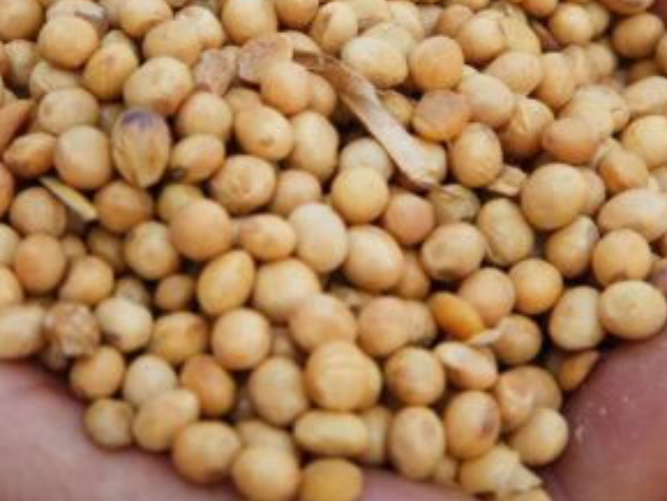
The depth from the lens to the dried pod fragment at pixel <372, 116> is 26.2 cm.
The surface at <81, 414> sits 24.1 cm from the camera.
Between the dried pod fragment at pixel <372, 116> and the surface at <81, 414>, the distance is 4.9 cm.
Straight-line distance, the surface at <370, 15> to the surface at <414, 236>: 2.9 cm.
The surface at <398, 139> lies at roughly 26.0 cm from the camera.
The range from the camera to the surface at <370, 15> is 27.1 cm.
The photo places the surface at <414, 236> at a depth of 25.6 cm.
